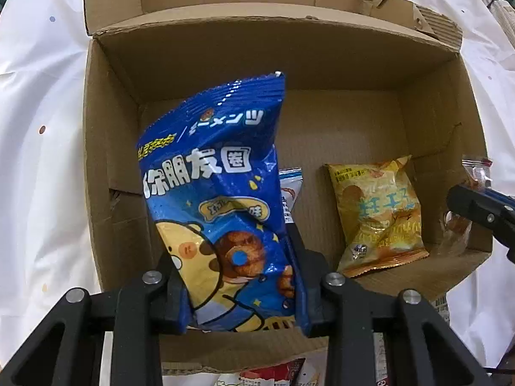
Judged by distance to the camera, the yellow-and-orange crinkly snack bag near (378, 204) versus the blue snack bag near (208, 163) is farther.
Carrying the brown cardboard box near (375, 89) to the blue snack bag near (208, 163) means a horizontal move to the left in the frame.
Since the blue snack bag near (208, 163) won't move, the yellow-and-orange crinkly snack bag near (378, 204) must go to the left in the image to meet it.
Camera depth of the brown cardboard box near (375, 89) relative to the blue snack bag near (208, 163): farther.
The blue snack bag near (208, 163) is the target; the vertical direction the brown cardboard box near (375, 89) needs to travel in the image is down.
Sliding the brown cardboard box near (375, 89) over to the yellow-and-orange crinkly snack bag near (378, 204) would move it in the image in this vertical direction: down.
